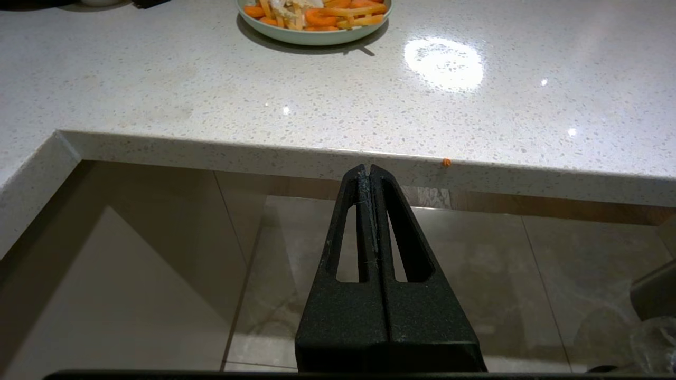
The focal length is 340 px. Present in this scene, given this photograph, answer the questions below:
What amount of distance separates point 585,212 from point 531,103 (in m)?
1.334

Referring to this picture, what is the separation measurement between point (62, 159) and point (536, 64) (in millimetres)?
497

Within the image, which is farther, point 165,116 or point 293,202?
point 293,202

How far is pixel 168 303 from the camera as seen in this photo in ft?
1.897

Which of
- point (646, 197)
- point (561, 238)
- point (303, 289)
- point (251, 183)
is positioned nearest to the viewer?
point (646, 197)

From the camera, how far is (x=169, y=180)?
21.32 inches

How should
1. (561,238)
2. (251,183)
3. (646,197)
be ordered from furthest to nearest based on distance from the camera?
(561,238), (251,183), (646,197)

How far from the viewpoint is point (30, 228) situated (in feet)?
1.014

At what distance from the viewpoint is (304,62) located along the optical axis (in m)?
0.375

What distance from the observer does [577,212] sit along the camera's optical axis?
4.554 ft

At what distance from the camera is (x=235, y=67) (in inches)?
14.33

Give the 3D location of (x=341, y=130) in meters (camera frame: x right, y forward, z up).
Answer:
(0.002, 0.301, 0.058)

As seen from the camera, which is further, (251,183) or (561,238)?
(561,238)

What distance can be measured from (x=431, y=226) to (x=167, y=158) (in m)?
1.146

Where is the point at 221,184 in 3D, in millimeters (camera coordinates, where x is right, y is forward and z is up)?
(-264, 775, 28)

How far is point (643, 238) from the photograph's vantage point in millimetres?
1310

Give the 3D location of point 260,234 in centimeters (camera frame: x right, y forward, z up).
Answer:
(-28.9, 126.7, -13.7)

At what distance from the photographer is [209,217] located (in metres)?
0.720

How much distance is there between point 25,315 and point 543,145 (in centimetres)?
48.9

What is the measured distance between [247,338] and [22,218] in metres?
0.858

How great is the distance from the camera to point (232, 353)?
1.003 m

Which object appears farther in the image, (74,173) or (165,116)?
(74,173)

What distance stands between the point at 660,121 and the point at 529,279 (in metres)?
0.998
